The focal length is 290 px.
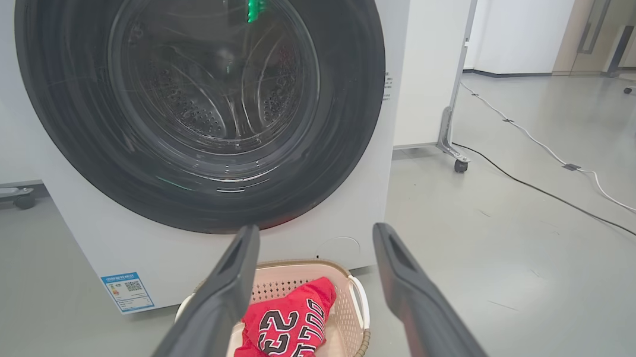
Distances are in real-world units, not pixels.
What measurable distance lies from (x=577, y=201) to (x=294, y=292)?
3.554ft

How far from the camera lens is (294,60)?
458mm

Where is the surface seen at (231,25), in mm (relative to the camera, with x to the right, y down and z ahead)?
(-124, -219, 433)

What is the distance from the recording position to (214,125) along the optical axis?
0.500 m

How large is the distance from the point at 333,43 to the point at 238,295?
0.408 m

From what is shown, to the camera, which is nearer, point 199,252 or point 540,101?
point 199,252

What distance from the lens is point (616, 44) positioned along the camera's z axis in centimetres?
311.2

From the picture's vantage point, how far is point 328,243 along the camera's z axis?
0.620 meters

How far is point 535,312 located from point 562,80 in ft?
11.312

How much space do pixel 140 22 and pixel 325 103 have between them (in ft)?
0.905

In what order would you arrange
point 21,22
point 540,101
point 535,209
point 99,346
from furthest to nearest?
point 540,101, point 535,209, point 99,346, point 21,22

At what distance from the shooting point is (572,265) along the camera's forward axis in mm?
728

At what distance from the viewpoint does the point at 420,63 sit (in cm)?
110.7

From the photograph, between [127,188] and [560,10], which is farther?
[560,10]

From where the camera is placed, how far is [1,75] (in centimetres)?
36.6

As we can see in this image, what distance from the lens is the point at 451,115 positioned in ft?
4.132

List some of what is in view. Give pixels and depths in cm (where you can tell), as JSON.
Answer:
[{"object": "jersey", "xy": [287, 324], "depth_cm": 45.0}, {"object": "white cable", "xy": [603, 191]}]

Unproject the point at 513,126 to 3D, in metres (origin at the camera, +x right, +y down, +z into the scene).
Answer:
(1.142, -0.299, 1.729)
